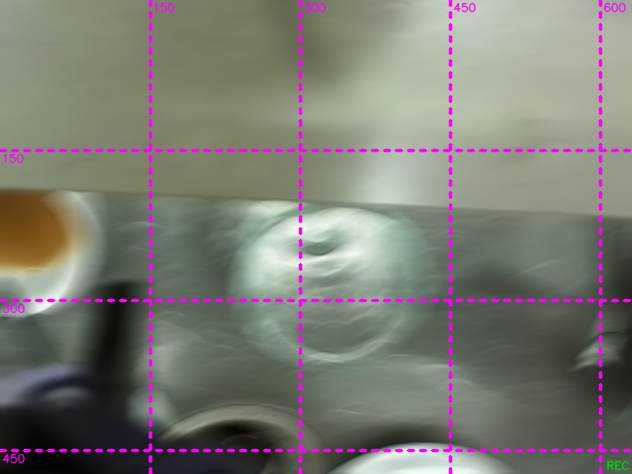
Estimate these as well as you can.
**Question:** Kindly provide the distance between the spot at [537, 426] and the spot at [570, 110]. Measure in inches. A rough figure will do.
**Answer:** 13 inches

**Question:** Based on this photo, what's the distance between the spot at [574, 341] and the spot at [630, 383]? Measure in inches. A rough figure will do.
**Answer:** 18 inches

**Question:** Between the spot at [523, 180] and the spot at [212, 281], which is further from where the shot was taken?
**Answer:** the spot at [212, 281]

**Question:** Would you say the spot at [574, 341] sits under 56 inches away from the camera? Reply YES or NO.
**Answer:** YES

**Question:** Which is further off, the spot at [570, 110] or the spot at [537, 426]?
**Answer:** the spot at [537, 426]

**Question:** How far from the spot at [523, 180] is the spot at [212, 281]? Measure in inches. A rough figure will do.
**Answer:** 11 inches

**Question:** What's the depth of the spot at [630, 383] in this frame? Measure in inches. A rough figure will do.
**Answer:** 6 inches

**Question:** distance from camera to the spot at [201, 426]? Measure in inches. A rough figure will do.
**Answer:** 23 inches

